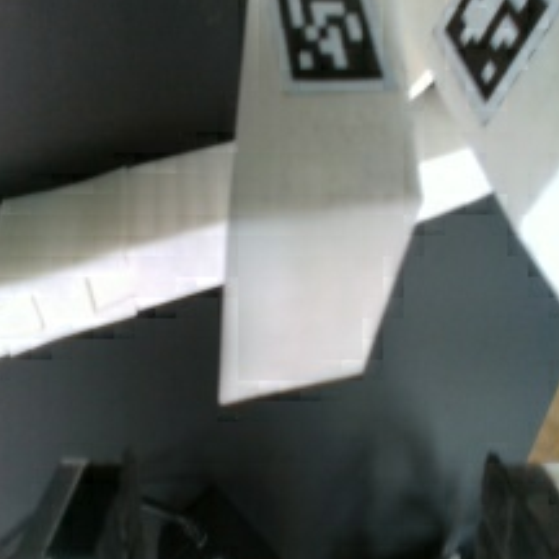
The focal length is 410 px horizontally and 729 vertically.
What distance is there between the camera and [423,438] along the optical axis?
0.350 meters

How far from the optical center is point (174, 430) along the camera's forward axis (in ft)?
0.871

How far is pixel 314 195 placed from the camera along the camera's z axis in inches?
2.76

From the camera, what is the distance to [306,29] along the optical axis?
3.40 inches

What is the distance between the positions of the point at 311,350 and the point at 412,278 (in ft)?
0.613

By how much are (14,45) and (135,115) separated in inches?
1.73

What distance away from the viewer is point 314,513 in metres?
0.358

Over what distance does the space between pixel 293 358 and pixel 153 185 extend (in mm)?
108

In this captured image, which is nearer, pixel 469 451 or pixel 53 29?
pixel 53 29

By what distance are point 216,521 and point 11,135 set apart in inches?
7.81

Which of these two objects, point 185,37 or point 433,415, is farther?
point 433,415

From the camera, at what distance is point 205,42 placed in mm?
166

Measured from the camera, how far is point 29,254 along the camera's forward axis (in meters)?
0.159

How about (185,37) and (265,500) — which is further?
(265,500)

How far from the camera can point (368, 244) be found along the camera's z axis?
75 mm

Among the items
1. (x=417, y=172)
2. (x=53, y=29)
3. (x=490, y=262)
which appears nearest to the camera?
(x=417, y=172)

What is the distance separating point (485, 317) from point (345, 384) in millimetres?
106

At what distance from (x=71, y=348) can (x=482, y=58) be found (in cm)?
20.3

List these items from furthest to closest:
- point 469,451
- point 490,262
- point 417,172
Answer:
point 469,451, point 490,262, point 417,172

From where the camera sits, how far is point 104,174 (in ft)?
0.587

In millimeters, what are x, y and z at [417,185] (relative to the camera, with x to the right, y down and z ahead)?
(25, -10, 74)

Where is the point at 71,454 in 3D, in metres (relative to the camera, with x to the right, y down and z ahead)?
(-0.127, 0.060, 0.252)

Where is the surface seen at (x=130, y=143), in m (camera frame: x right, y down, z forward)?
(-0.064, -0.033, 0.177)
